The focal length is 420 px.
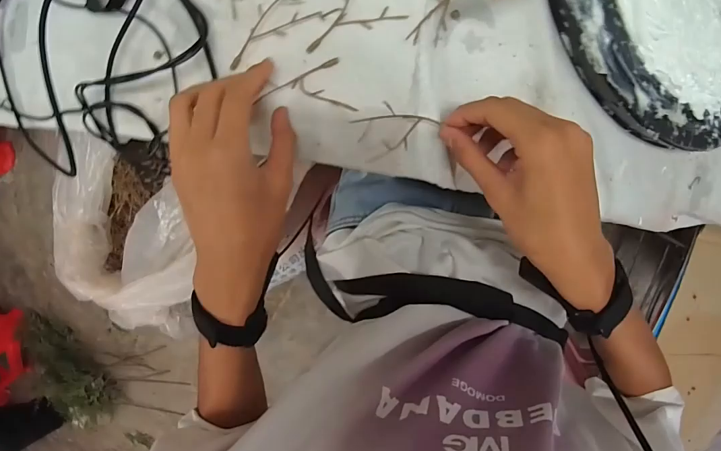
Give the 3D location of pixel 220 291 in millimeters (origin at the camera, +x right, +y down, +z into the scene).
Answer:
(-100, 48, 283)

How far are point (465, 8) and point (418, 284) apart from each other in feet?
0.858

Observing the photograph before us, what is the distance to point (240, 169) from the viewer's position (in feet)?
0.828

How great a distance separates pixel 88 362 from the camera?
1.436 meters

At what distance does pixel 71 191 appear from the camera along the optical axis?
608 millimetres

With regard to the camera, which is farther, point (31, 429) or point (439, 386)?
point (31, 429)

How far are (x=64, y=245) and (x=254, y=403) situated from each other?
1.805 feet

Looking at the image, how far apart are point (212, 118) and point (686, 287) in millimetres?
856

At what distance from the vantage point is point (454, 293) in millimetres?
394

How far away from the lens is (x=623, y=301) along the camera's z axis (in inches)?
10.09

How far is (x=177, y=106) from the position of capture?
0.864 ft

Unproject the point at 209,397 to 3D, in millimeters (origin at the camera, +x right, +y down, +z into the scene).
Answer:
(-133, 156, 333)

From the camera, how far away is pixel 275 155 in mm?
294

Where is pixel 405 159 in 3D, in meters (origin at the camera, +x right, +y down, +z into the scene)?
(0.036, -0.054, 0.333)

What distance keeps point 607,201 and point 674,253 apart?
1.037 m

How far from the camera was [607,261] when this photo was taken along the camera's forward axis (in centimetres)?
25.7

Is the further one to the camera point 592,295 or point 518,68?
point 518,68

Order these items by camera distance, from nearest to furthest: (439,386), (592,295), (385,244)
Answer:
(592,295), (439,386), (385,244)

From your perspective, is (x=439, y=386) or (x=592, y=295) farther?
(x=439, y=386)

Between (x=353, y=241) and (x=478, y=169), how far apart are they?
200 mm

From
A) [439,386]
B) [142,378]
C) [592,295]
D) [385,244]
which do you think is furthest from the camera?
[142,378]

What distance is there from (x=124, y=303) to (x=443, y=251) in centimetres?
62.2

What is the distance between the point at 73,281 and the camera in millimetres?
640
